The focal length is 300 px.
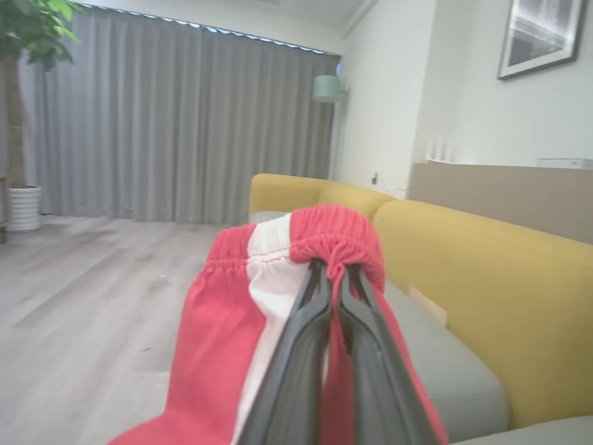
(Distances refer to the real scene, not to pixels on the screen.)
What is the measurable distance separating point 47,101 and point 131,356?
10.937 ft

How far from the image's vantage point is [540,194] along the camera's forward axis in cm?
98.1

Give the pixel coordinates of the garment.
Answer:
(215,346)

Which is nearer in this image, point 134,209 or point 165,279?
point 165,279

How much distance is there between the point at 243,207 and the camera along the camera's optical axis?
12.524 feet

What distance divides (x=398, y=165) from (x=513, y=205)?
101.4 centimetres

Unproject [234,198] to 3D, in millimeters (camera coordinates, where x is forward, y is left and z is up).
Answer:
(3782, 741, 294)

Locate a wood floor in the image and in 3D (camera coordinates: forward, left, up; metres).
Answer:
(60,296), at (1.672, 1.235, -0.393)

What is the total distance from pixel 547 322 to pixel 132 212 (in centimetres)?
387.9

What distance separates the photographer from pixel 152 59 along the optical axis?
3395 millimetres

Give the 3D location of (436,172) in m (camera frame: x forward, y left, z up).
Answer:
(1.622, -0.783, 0.285)

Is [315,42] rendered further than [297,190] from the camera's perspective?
Yes

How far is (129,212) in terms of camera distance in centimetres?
361.8

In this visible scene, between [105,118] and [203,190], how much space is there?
121.1cm

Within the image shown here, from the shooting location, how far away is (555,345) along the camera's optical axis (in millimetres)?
598

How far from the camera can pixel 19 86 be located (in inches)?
105.55

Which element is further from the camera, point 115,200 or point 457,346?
point 115,200

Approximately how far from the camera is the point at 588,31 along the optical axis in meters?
1.07

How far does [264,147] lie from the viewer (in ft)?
12.23
